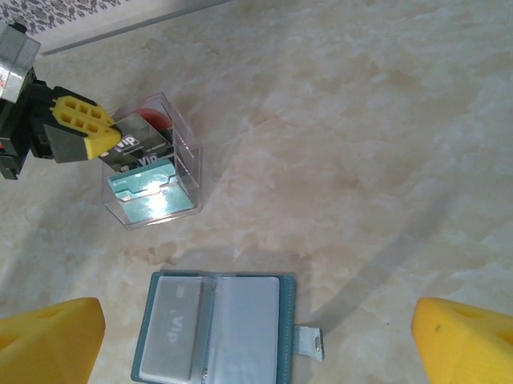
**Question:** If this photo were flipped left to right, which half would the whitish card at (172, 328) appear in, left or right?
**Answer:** right

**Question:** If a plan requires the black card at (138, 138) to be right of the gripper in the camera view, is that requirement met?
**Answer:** no

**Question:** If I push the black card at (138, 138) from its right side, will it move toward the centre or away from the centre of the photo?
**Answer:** away from the centre

